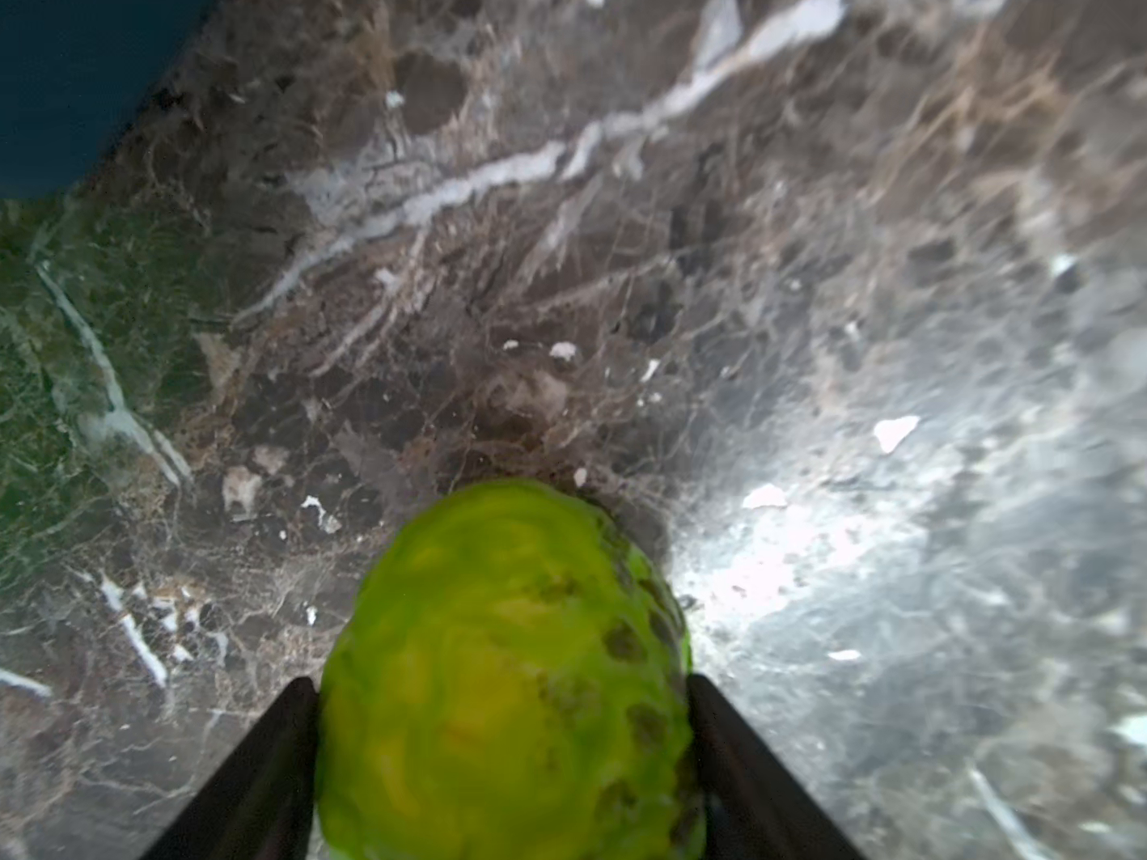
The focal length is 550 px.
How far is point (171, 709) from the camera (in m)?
0.18
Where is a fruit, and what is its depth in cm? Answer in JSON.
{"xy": [507, 757], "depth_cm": 7.0}
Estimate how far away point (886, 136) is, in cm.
10.2
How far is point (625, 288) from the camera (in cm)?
11.9
